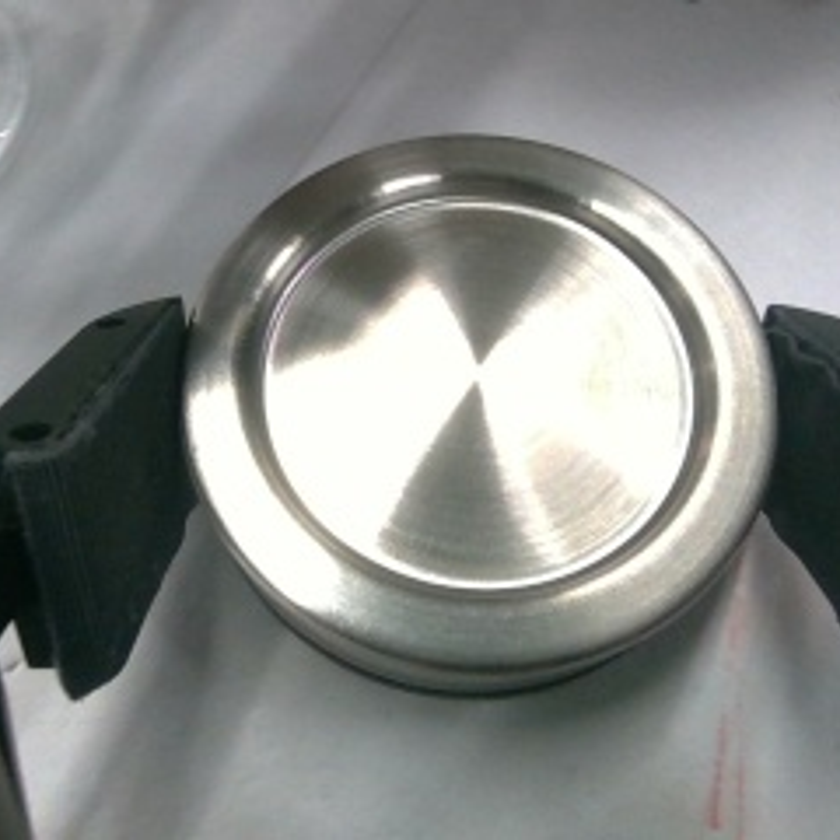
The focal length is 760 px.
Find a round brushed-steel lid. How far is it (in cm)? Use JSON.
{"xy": [481, 393], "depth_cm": 8.5}
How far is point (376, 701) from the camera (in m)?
0.09
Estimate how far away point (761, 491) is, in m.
0.08
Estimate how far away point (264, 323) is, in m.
0.09
